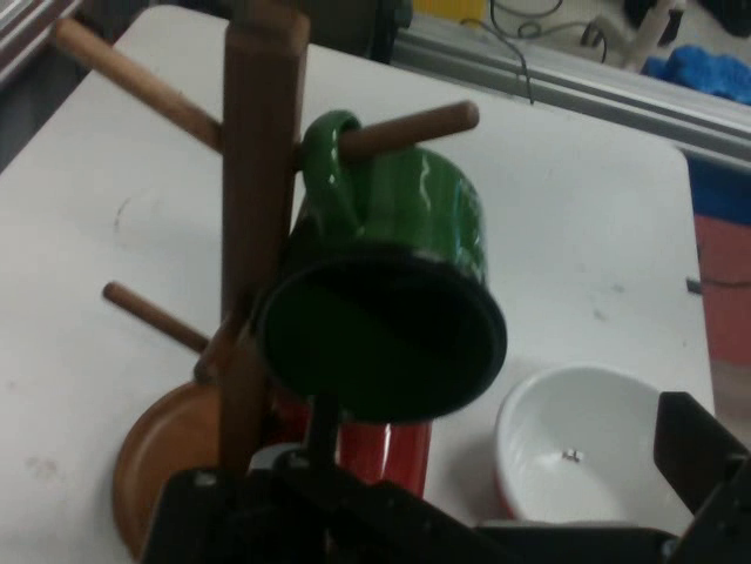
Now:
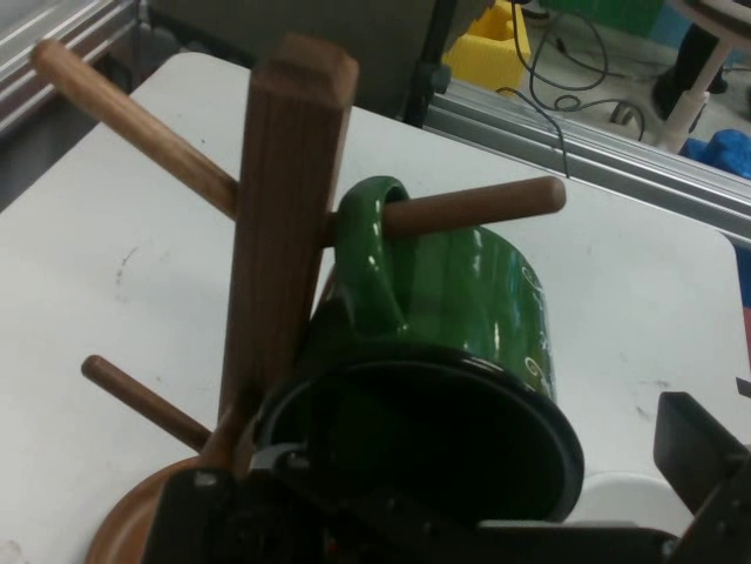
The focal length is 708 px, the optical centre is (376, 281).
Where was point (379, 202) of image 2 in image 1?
[335, 132]
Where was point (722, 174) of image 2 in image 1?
[678, 90]
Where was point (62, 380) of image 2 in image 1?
[78, 313]
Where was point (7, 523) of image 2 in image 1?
[41, 443]
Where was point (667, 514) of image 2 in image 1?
[617, 394]
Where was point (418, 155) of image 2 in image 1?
[386, 91]
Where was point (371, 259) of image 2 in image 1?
[331, 178]
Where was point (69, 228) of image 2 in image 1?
[64, 182]
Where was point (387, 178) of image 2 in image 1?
[343, 111]
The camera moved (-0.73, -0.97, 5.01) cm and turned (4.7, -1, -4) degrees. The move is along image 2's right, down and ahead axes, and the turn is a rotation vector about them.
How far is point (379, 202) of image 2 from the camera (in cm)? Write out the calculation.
Match in image 1: (335, 132)
Lens distortion: small
With the camera's turn undone = (335, 132) rotated by (-4.7, 1, 4) degrees = (356, 190)
Disparity in x = 356 - 379 = -23 px
Pixels from centre = 356 - 376 = -20 px
Depth = (focal length * move right - pixels from centre * move ahead) / disparity = (708 * (-0.73) - (-20) * 5.01) / (-23) = (-516.84 - (-100.2)) / (-23) = -416.64 / (-23) = 18.1 cm
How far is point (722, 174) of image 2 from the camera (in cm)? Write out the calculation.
Match in image 1: (678, 90)
Lens distortion: small
With the camera's turn undone = (678, 90) rotated by (-4.7, 1, 4) degrees = (698, 171)
Disparity in x = 698 - 722 = -24 px
Pixels from centre = 698 - 376 = 322 px
Depth = (focal length * move right - pixels from centre * move ahead) / disparity = (708 * (-0.73) - 322 * 5.01) / (-24) = (-516.84 - 1613.22) / (-24) = -2130.06 / (-24) = 88.8 cm
